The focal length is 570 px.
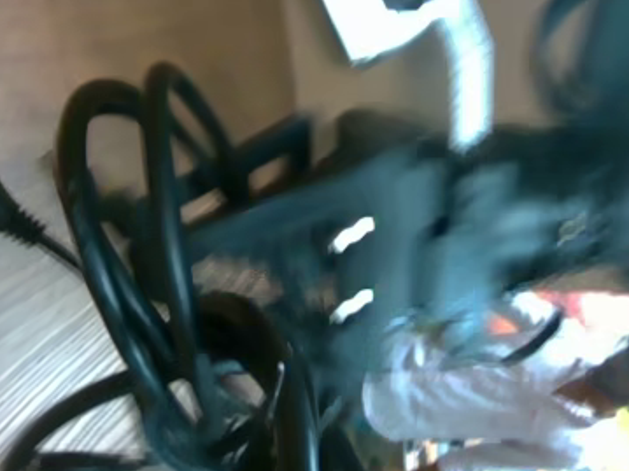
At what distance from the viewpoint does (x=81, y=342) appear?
395 mm

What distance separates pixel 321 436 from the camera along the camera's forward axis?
83mm

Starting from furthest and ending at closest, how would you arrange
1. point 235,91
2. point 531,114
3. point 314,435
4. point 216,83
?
point 531,114 → point 235,91 → point 216,83 → point 314,435

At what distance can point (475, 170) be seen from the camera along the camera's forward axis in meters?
0.159

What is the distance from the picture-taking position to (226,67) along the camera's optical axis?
0.611 meters

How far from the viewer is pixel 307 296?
159 millimetres

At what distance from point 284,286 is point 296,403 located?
0.073m

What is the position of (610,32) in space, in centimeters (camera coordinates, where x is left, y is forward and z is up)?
(-8.8, 17.2, 6.1)

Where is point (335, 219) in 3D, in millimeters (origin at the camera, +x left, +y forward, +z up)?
(-5, 150, 4)

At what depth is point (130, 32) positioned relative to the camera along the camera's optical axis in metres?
0.449

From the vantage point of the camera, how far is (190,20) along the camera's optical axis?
53.6cm

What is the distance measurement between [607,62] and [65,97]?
0.329 metres

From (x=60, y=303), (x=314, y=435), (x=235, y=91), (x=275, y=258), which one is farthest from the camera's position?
(x=235, y=91)

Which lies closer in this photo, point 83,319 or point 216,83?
point 83,319

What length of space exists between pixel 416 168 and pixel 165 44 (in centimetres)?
41.1

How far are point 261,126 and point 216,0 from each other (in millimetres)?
168

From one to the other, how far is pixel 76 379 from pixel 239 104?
0.365 m

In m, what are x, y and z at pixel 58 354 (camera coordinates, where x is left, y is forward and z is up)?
(0.171, 0.374, -0.080)

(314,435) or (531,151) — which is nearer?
(314,435)

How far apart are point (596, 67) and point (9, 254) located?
0.319 m

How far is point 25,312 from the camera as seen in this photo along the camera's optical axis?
347mm

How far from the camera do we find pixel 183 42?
52.6cm

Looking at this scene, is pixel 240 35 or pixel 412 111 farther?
pixel 412 111
